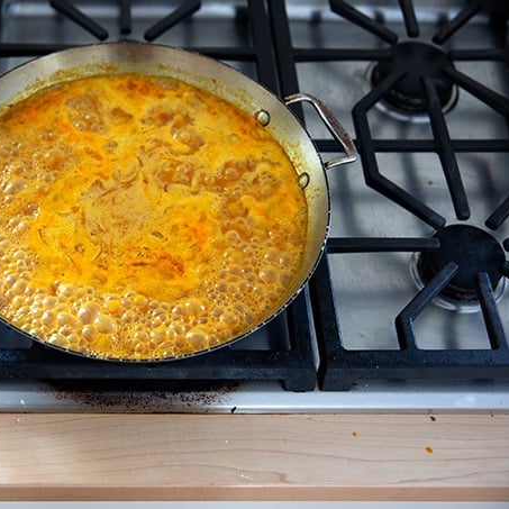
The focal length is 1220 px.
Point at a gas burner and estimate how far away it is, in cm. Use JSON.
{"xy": [467, 263], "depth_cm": 107.3}
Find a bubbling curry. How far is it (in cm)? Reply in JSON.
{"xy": [128, 219], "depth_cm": 106.9}
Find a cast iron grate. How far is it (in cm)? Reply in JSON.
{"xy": [47, 363], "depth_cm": 100.2}
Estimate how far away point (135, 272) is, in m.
1.038
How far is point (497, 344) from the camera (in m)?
1.026
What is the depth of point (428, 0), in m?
1.305
